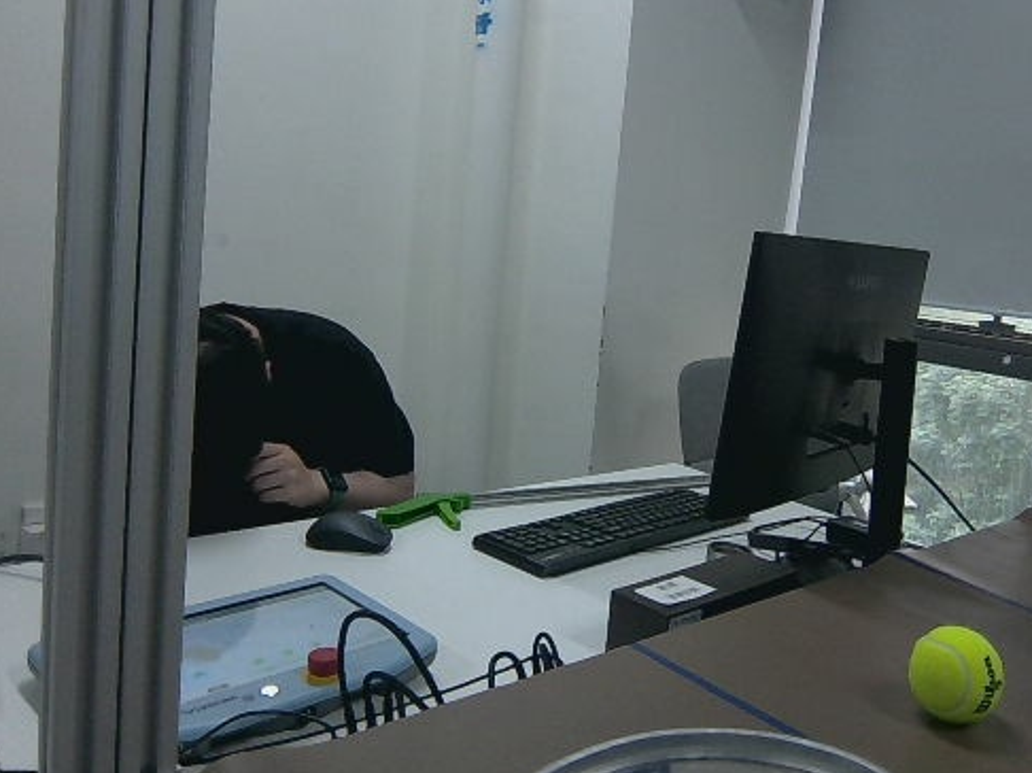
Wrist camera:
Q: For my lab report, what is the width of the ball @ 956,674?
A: 6.5 cm
